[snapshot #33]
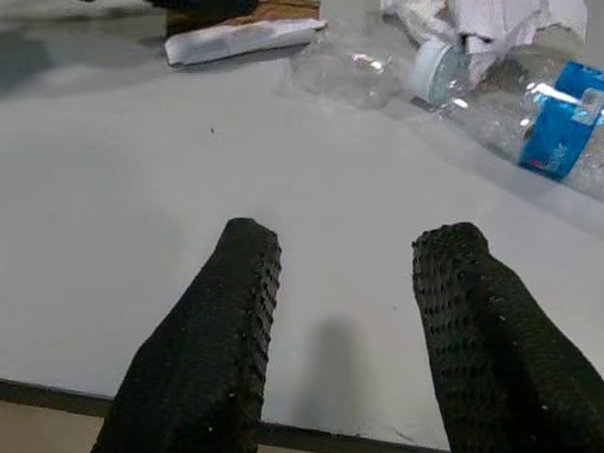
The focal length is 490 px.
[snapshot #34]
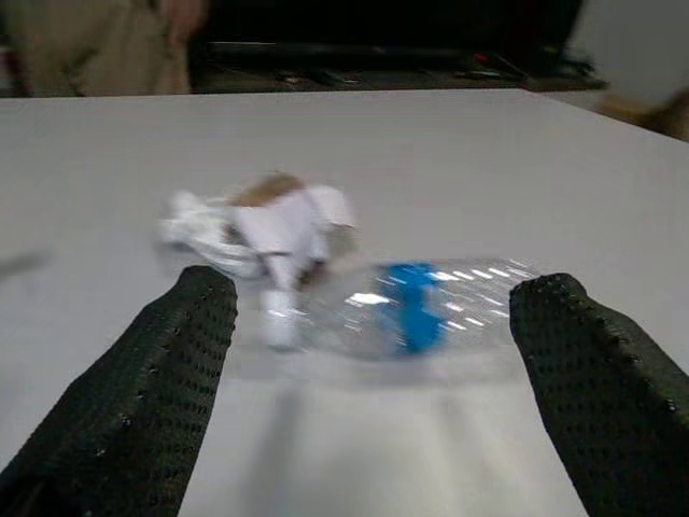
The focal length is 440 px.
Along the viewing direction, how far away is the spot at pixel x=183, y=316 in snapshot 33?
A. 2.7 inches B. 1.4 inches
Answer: A. 2.7 inches
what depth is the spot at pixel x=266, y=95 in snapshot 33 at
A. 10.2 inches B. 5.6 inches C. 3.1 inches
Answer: A. 10.2 inches
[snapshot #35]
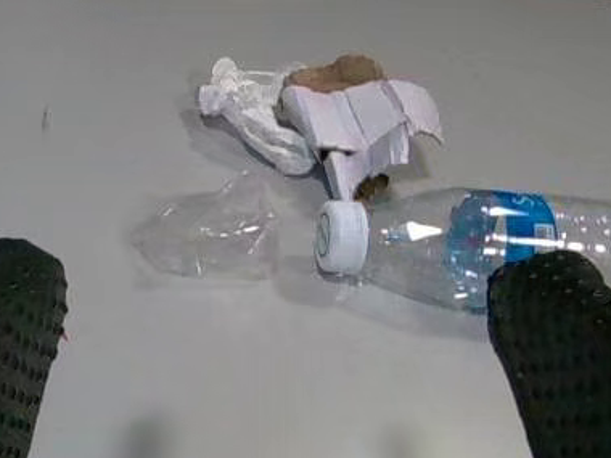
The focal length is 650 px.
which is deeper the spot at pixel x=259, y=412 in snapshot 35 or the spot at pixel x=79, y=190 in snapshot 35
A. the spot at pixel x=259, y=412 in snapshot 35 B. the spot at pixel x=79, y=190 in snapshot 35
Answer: B. the spot at pixel x=79, y=190 in snapshot 35
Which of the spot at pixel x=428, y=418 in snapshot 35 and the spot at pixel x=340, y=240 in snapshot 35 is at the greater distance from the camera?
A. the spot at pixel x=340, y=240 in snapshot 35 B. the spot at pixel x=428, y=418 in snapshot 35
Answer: A. the spot at pixel x=340, y=240 in snapshot 35
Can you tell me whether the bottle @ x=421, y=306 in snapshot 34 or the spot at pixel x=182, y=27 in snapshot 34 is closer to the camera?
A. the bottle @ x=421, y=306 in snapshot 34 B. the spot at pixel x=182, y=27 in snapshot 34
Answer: A. the bottle @ x=421, y=306 in snapshot 34
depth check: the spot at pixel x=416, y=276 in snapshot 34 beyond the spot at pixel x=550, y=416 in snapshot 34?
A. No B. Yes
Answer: B. Yes
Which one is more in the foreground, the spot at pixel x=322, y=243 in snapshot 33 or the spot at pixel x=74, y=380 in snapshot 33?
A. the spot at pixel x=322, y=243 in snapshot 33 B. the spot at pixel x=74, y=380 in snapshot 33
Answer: B. the spot at pixel x=74, y=380 in snapshot 33
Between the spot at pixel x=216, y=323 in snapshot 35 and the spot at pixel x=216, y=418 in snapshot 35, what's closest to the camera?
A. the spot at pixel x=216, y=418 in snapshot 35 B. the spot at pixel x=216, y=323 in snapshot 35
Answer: A. the spot at pixel x=216, y=418 in snapshot 35
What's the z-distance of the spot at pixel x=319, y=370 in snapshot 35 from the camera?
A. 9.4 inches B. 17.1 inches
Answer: A. 9.4 inches
